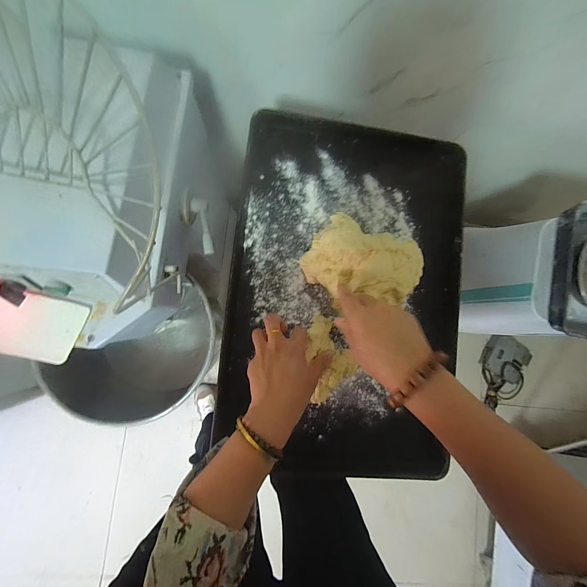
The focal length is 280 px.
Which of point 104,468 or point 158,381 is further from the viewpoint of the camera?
point 104,468

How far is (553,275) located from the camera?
59.8 centimetres

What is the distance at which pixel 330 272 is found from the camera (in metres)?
0.426

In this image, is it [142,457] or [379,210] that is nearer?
[379,210]

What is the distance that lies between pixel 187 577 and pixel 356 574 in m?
0.451

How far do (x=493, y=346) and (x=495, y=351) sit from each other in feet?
0.083

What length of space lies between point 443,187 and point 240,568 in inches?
25.16

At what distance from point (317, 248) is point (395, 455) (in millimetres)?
606

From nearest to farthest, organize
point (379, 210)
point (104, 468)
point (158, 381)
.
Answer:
point (379, 210) < point (158, 381) < point (104, 468)

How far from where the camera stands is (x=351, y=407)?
0.486 meters

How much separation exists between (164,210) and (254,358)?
11.63 inches

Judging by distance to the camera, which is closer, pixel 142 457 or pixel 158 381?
pixel 158 381

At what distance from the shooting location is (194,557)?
255 mm

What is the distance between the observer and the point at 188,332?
0.987 meters

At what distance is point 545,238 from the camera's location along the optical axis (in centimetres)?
59.2

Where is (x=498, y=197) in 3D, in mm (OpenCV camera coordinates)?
(837, -393, 1115)

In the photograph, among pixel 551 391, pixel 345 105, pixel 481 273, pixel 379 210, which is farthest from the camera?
pixel 551 391

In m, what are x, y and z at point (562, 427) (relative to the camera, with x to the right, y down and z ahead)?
(1.320, 0.658, 1.353)

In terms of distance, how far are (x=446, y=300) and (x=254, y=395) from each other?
0.382m

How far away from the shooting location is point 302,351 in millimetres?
389

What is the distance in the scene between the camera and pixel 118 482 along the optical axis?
118.0 cm

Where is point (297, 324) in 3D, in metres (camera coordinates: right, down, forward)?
(0.006, 0.053, 0.485)

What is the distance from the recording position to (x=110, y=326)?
45.7 centimetres
